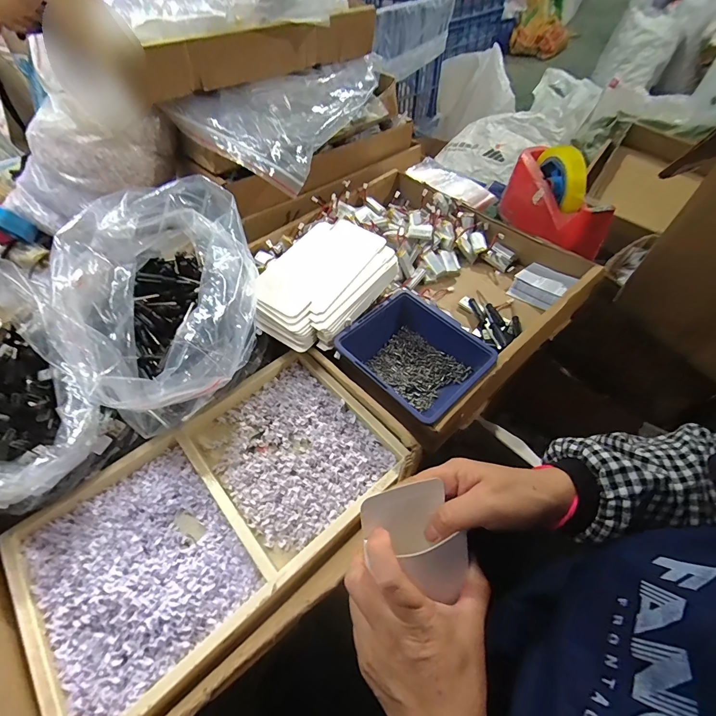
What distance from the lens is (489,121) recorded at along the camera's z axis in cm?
124.9

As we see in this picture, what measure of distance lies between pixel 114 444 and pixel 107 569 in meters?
0.113

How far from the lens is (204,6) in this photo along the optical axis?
1.464 ft

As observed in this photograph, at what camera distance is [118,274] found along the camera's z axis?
36.1 cm

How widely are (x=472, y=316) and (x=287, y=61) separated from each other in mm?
462

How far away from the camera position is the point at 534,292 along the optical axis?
20.13 inches

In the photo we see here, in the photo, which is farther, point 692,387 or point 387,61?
point 387,61

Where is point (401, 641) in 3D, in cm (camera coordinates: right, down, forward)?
(2.8, 18.1, 23.6)

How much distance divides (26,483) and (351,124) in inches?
23.32

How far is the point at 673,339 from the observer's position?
2.046 feet

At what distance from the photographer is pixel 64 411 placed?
12.32 inches

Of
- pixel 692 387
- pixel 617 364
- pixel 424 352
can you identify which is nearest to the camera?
pixel 424 352

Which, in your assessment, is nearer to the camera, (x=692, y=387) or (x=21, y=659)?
(x=21, y=659)

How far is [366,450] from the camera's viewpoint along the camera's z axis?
38.0 centimetres

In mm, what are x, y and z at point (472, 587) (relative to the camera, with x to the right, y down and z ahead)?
(85, 170, 273)

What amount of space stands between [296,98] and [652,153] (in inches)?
40.31

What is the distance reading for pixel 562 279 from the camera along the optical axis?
51.2 cm

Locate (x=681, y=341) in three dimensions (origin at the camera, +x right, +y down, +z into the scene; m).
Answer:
(0.539, -0.027, 0.613)

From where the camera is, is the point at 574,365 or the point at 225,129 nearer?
the point at 225,129

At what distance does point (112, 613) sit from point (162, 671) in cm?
5.8

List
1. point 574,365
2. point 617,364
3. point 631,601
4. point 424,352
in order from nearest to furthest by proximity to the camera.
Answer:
point 631,601 → point 424,352 → point 617,364 → point 574,365

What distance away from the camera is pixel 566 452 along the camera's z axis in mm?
320

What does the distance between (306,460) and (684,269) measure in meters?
0.682
